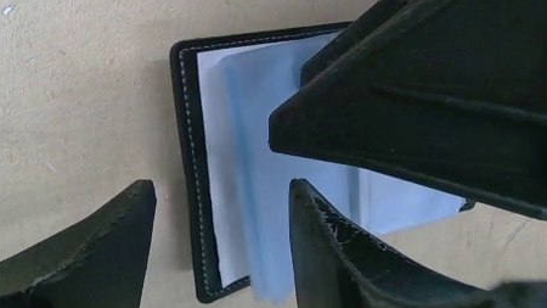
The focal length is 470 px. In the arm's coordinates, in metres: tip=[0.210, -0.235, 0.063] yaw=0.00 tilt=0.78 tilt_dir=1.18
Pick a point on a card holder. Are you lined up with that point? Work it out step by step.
Card holder: pixel (218, 167)
Going straight down, the gripper lands at: (190, 163)
Error right in the picture ≈ 0.011 m
Error up in the picture ≈ -0.003 m
Picture right, in the arm's axes = (cos(yaw), sin(yaw)) = (cos(0.00), sin(0.00)) = (1.000, 0.000)
Picture up, in the arm's axes = (-sin(yaw), cos(yaw)) = (0.000, 1.000)
Move = error right × picture right + error up × picture up = 0.011 × (1.000, 0.000) + (-0.003) × (0.000, 1.000) = (0.011, -0.003) m
Target = tip + move = (0.210, -0.235) + (0.011, -0.003) = (0.221, -0.238) m
Distance to move = √(0.011² + (-0.003)²) = 0.011 m
Lined up (within 0.02 m)? 0.011 < 0.02, so yes
